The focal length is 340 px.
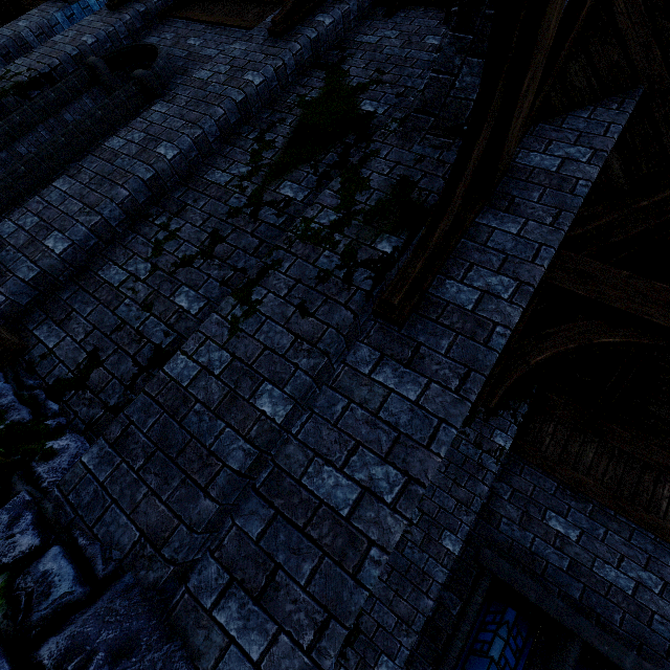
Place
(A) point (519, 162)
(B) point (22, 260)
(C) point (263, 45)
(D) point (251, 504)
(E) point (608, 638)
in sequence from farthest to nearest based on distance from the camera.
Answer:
(C) point (263, 45), (E) point (608, 638), (B) point (22, 260), (A) point (519, 162), (D) point (251, 504)

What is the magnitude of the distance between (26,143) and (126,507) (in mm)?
5760

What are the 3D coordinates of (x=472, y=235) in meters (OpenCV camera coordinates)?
(1.03, -0.75, 2.51)

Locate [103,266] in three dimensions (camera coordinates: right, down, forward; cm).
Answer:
(-236, -70, 341)

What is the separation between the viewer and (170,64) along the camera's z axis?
5.05m

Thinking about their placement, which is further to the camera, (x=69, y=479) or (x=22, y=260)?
(x=22, y=260)

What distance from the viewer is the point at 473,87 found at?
2.99 meters

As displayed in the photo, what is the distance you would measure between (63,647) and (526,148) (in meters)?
4.38

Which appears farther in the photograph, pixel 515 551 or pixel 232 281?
pixel 515 551

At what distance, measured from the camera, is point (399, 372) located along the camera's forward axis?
211 centimetres

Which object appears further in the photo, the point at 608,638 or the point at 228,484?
the point at 608,638

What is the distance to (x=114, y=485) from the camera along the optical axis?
2064 millimetres

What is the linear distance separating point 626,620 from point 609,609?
168 millimetres

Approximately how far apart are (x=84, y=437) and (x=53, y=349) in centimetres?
100

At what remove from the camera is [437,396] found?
201 cm

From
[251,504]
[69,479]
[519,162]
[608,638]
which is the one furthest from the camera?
[608,638]

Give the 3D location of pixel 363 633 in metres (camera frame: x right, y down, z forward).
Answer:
(0.33, 3.46, 3.88)

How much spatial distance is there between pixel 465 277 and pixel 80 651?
9.61ft

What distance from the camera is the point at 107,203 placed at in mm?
3414

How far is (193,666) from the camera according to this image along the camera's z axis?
5.26 feet

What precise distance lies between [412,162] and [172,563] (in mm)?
3405

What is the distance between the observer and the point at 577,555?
162 inches

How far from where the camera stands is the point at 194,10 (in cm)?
613
